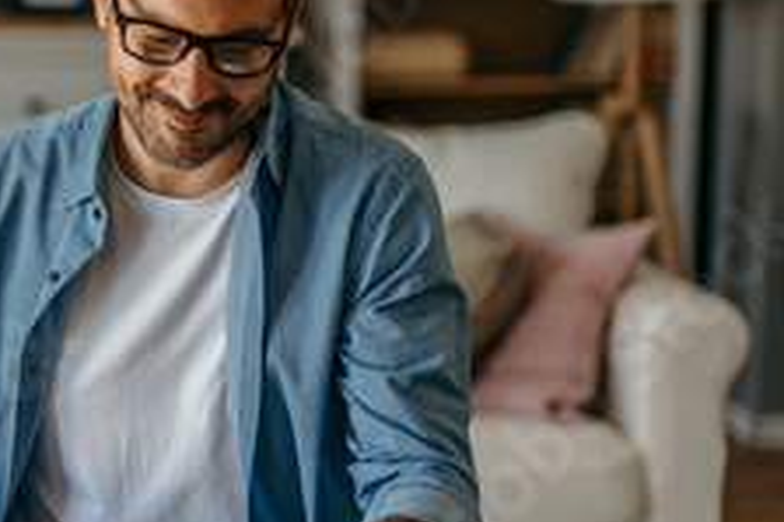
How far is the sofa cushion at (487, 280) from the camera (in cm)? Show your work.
Edge pixels: (451, 219), (480, 361)
Real size ≈ 24.1 cm
Apparent size = √((480 − 451)² + (361 − 219)²) = 145 px
Focal length ≈ 2070 px
Distance from the camera = focal length × real size ÷ apparent size = 2070 × 24.1 ÷ 145 = 344.0 cm
